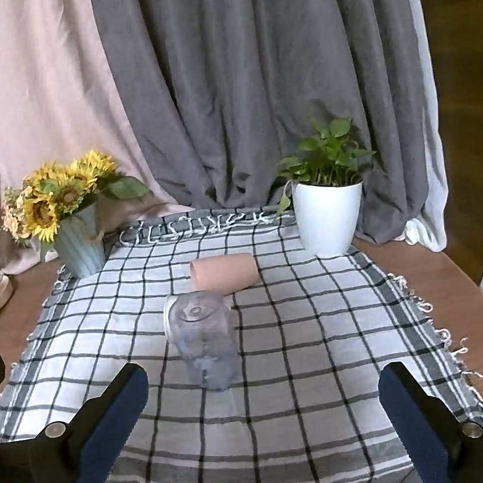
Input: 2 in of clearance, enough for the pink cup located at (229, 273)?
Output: no
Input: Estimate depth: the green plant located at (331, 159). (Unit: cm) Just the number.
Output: 49.7
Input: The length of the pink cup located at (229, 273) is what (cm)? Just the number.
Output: 11.7
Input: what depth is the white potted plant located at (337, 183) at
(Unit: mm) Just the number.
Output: 574
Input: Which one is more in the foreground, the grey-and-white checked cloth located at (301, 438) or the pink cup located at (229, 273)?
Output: grey-and-white checked cloth
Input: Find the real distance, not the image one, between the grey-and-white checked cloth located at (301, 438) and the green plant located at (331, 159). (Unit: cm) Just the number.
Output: 44.1
